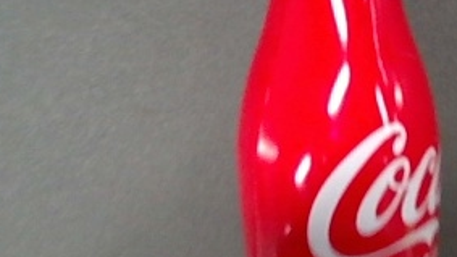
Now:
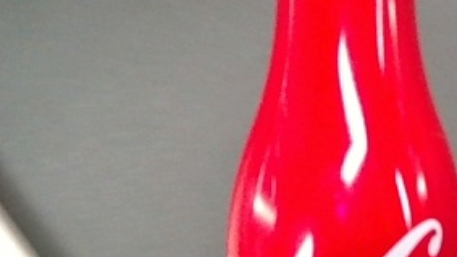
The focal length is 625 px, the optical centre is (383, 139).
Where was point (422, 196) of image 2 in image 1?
moved
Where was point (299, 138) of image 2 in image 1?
moved
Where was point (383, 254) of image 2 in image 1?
moved
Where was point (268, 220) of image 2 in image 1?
moved
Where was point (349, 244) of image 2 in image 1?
moved
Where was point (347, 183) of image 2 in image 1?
moved
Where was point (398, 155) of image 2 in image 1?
moved
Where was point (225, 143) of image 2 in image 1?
out of view
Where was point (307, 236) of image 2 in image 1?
moved
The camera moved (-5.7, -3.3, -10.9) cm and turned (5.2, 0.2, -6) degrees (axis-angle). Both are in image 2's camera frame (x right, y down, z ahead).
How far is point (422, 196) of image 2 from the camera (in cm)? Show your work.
Same point in image 1: it moved, so can't triangulate
Estimated depth ≈ 11.1 cm
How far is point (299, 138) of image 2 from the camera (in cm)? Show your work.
Same point in image 1: it moved, so can't triangulate
Estimated depth ≈ 10.8 cm
